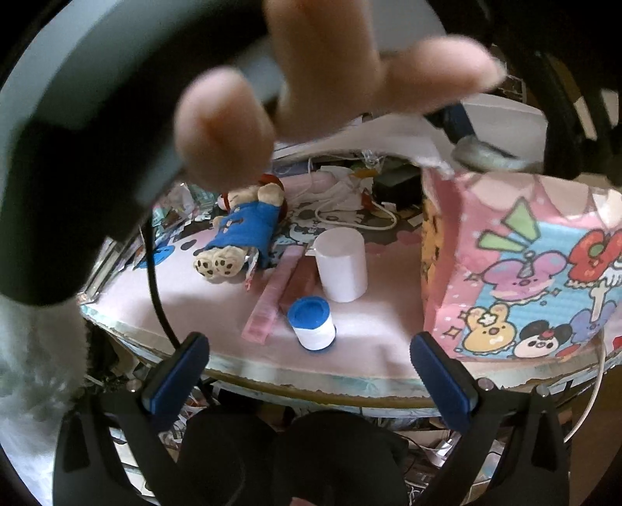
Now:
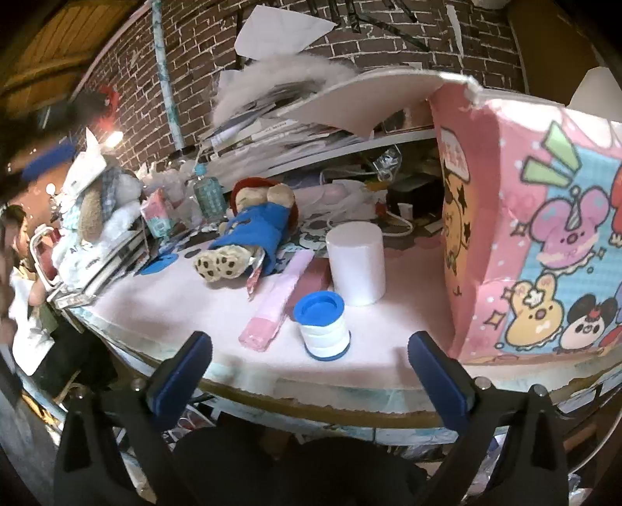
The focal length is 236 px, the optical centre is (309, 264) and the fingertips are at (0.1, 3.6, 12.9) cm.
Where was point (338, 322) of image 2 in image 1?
[325, 324]
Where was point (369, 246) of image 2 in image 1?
[353, 256]
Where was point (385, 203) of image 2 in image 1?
[371, 194]
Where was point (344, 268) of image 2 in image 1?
[330, 272]
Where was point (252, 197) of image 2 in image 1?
[244, 195]
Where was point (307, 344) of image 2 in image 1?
[300, 339]
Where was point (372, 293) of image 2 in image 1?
[355, 291]
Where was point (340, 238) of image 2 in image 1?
[327, 248]
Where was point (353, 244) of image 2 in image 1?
[339, 254]
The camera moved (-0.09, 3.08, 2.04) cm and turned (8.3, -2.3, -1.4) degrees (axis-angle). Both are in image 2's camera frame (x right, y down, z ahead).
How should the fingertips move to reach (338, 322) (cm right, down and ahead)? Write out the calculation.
In image 1: (325, 324)
Lens distortion: small
With the camera's turn undone = (325, 324) rotated by (-8.3, 2.3, 1.4) degrees = (334, 363)
Shift in y = 363 − 322 = 41 px
Pixels from centre = 363 − 264 = 99 px
Depth = (focal length × move down − pixels from centre × move ahead) / shift = (236 × 3.08 − 99 × 2.04) / 41 = (726.88 − 201.96) / 41 = 524.92 / 41 = 12.8 cm
Right of the camera = (x − centre x) × depth / focal length = (338 − 309) × 12.8 / 236 = 1.6 cm
Down from the camera = (y − centre y) × depth / focal length = (322 − 264) × 12.8 / 236 = 3.1 cm
Offset = (right, down, depth) − fingertips = (1.6, 3.1, 12.8) − (0.1, 3.6, 12.9) = (1.5, -0.5, -0.1) cm
Between the fingers? yes
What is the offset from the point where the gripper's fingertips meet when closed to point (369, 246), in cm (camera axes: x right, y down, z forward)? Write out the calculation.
In image 1: (353, 256)
Lens distortion: small
With the camera's turn undone = (353, 256) rotated by (-8.3, 2.3, 1.4) degrees = (363, 292)
Shift in y = 292 − 246 = 46 px
Pixels from centre = 292 − 264 = 28 px
Depth = (focal length × move down − pixels from centre × move ahead) / shift = (236 × 3.08 − 28 × 2.04) / 46 = (726.88 − 57.12) / 46 = 669.76 / 46 = 14.6 cm
Right of the camera = (x − centre x) × depth / focal length = (369 − 309) × 14.6 / 236 = 3.7 cm
Down from the camera = (y − centre y) × depth / focal length = (246 − 264) × 14.6 / 236 = -1.1 cm
Offset = (right, down, depth) − fingertips = (3.7, -1.1, 14.6) − (0.1, 3.6, 12.9) = (3.6, -4.7, 1.7) cm
Between the fingers? no
